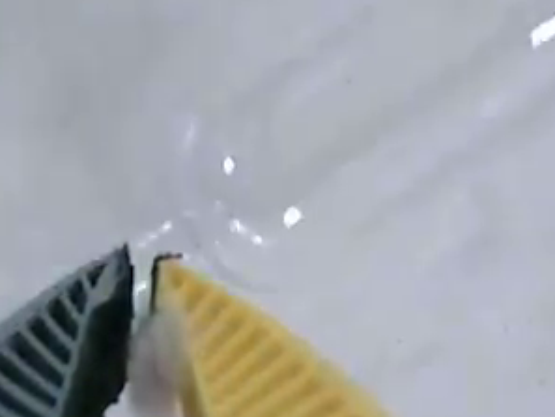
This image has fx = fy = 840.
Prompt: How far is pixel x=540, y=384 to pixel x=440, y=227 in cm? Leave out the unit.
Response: 3.8

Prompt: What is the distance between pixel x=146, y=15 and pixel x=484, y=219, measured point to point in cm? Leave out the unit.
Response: 7.9

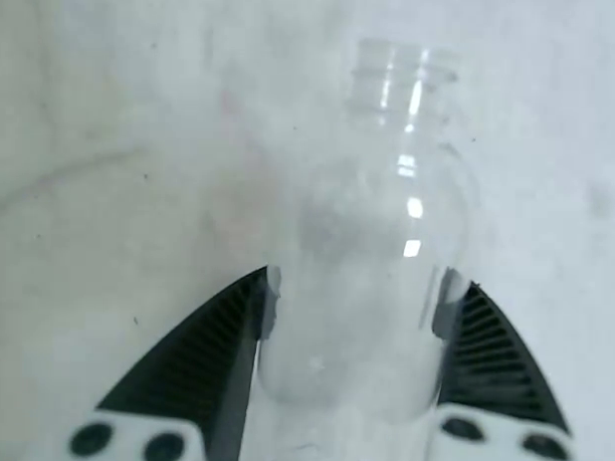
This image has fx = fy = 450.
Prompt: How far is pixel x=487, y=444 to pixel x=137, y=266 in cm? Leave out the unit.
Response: 10.7

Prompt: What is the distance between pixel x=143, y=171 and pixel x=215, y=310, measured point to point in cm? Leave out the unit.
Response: 4.8

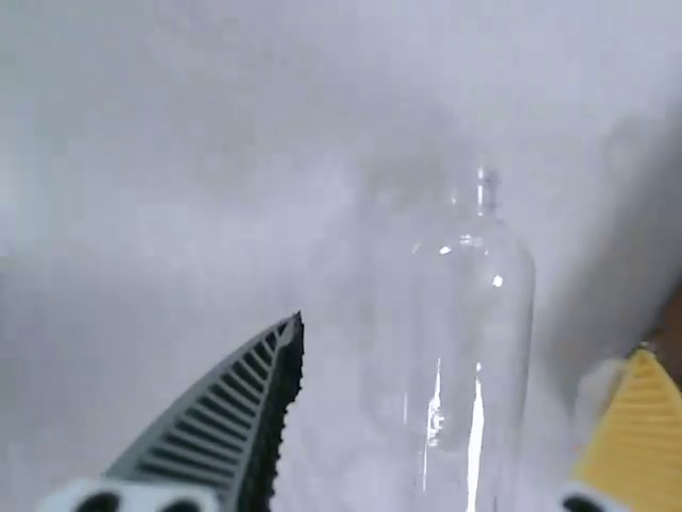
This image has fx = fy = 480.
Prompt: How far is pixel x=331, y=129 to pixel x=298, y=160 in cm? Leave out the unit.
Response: 1.4

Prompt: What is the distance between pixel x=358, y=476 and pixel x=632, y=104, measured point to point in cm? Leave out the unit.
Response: 16.0

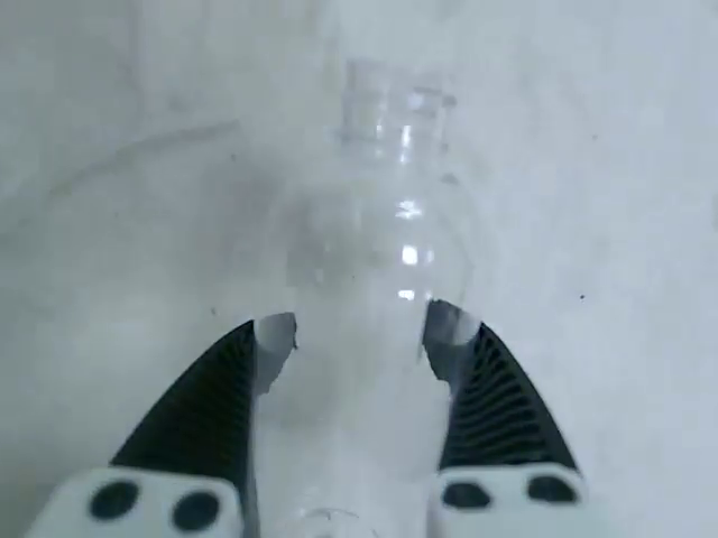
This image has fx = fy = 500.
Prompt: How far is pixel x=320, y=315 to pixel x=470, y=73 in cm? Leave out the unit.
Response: 8.0

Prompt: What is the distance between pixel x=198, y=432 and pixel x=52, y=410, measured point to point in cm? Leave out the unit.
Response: 9.2

